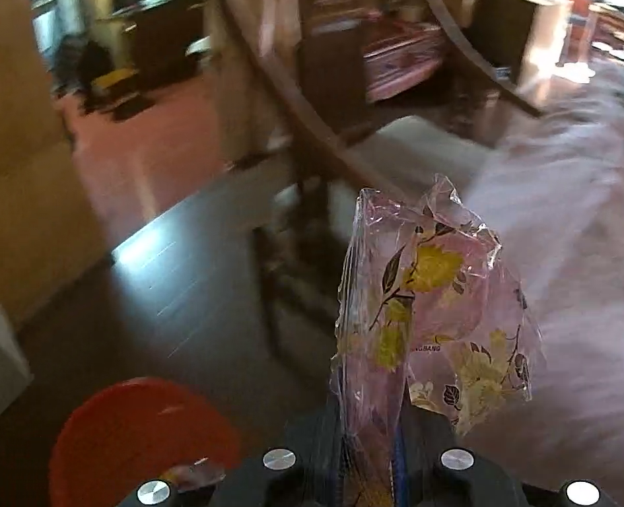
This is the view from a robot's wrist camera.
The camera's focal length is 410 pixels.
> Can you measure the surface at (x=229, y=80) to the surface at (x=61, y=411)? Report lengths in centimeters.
approx. 140 cm
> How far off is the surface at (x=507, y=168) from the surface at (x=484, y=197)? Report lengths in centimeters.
approx. 5 cm
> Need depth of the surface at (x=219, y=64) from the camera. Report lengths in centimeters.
approx. 156 cm
